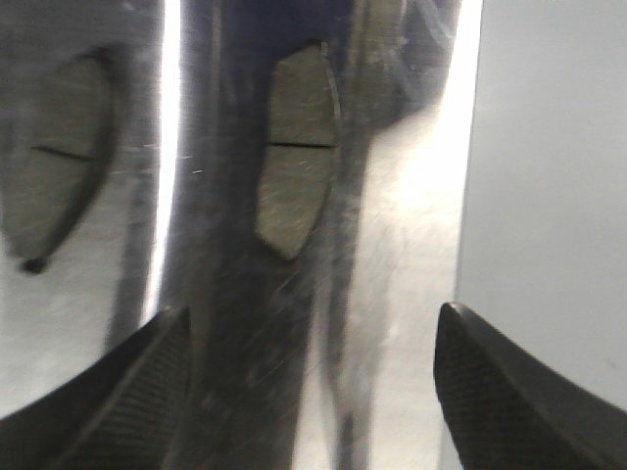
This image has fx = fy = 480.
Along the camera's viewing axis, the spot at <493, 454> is 0.08 m out.
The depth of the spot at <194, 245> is 0.24 m.
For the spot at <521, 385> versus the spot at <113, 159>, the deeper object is the spot at <113, 159>.
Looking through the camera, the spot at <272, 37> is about 0.24 m away.
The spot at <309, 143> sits 0.23 m from the camera.
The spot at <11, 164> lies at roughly 0.24 m from the camera.
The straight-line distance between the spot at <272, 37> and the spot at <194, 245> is 0.11 m.
